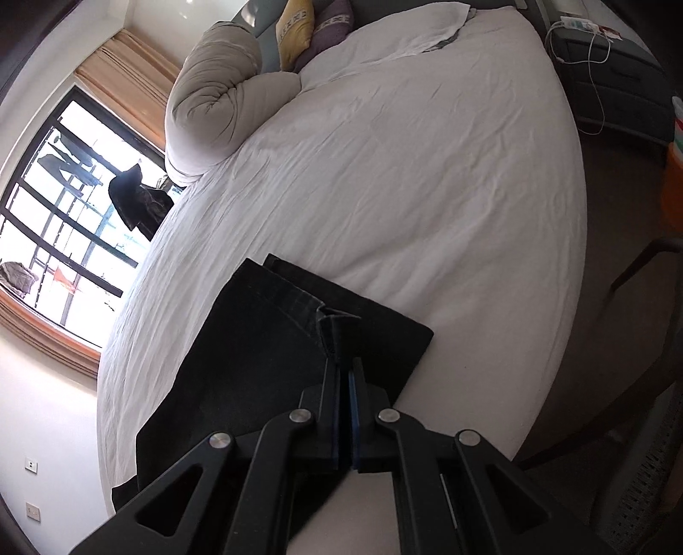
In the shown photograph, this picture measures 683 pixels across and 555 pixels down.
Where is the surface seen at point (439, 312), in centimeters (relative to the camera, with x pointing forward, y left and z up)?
(14.6, -5.7, -1.1)

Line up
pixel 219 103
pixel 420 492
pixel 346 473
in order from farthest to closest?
pixel 219 103 > pixel 346 473 > pixel 420 492

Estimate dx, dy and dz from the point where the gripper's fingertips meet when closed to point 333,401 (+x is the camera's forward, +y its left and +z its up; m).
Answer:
(-0.043, 0.004, -0.001)

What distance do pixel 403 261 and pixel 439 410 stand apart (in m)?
0.101

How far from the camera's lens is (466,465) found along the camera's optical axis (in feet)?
0.168

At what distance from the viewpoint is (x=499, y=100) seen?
0.666 feet

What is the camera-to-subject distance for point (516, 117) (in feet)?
0.589

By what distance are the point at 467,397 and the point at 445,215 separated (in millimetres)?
126

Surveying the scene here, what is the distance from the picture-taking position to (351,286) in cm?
19.0

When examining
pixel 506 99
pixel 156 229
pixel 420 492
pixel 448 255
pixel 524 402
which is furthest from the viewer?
pixel 156 229

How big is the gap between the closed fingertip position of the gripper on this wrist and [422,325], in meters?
0.050

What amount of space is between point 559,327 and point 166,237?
3.940 feet

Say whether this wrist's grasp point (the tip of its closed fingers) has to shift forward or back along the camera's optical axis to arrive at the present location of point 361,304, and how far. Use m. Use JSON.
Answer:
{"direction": "forward", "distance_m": 0.041}

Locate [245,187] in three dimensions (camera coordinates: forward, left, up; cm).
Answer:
(48.7, 20.5, 22.5)

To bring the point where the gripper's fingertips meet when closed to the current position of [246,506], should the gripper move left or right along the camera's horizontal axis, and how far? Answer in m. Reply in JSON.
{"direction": "left", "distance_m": 0.022}

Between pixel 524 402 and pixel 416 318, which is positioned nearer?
pixel 524 402

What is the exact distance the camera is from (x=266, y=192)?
389 mm

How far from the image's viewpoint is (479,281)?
5.54 inches

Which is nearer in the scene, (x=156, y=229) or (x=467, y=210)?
(x=467, y=210)

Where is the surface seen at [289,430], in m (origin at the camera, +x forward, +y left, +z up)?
(0.067, 0.016, -0.039)

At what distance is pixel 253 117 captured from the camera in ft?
2.393

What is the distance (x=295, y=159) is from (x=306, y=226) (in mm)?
206

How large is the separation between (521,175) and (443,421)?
0.184 m

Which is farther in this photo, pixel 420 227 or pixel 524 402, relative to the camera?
pixel 420 227

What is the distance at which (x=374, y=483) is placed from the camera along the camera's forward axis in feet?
0.378

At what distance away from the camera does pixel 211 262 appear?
385 mm

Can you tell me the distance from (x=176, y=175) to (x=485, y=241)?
59.47 inches
